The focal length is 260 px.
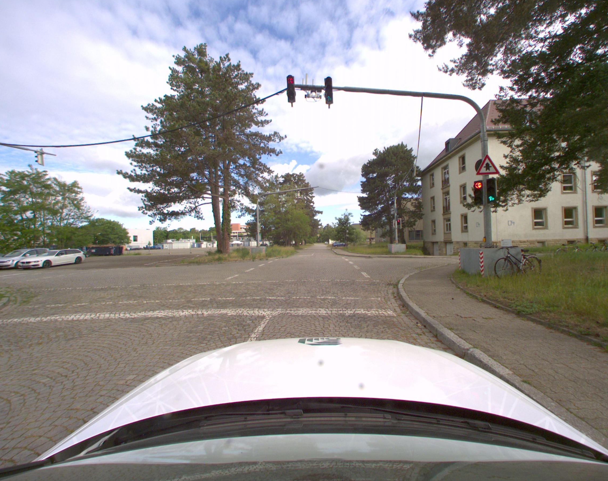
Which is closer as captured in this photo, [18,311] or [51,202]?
[18,311]

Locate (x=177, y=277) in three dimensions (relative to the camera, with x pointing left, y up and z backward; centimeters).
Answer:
(615, -178, -1306)

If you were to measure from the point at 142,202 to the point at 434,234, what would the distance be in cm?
3702

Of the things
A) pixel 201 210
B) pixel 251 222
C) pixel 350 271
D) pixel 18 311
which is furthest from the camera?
pixel 251 222

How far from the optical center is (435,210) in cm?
3710

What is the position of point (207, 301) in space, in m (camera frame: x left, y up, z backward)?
(2.60, -1.63, -7.22)

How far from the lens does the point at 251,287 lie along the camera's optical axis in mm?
9110

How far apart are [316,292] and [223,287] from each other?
3654 mm

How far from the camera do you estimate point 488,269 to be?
8298 mm

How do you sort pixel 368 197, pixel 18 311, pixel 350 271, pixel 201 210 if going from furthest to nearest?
pixel 368 197, pixel 201 210, pixel 350 271, pixel 18 311

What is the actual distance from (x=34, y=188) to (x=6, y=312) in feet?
109

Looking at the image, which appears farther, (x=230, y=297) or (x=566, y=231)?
(x=566, y=231)

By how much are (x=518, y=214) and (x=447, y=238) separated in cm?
949

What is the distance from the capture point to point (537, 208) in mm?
25020

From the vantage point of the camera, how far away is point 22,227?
27398 millimetres

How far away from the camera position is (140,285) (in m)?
10.9

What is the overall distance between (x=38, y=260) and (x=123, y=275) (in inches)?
518

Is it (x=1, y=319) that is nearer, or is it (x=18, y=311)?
(x=1, y=319)

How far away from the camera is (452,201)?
32.3m

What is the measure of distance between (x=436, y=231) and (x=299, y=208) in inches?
1221

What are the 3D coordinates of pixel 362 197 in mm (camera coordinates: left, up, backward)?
(-9928, 7172, -43434)

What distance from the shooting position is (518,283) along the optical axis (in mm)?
6518

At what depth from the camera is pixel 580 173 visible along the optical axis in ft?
80.8
